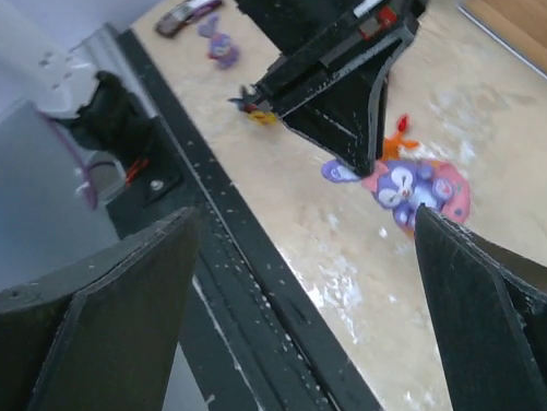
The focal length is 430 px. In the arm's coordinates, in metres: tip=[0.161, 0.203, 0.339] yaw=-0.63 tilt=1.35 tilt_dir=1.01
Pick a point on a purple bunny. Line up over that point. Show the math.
Purple bunny: pixel (403, 185)
Going straight down, the gripper lands at: (407, 317)
Offset right in the image ≈ 0.023 m
Offset up in the image ≈ 0.066 m
Image right, in the arm's axes = (cos(yaw), sin(yaw)) = (cos(-0.63), sin(-0.63)) = (0.808, -0.589)
Image up, in the arm's axes = (-sin(yaw), cos(yaw)) = (0.589, 0.808)
Move = offset right × image right + offset up × image up = 0.023 × (0.808, -0.589) + 0.066 × (0.589, 0.808) = (0.057, 0.040) m
Target = tip + move = (0.161, 0.203) + (0.057, 0.040) = (0.218, 0.243) m
Distance to move = √(0.057² + 0.040²) = 0.070 m
Lined up to begin with (within 0.02 m)? 0.070 ≥ 0.02, so no
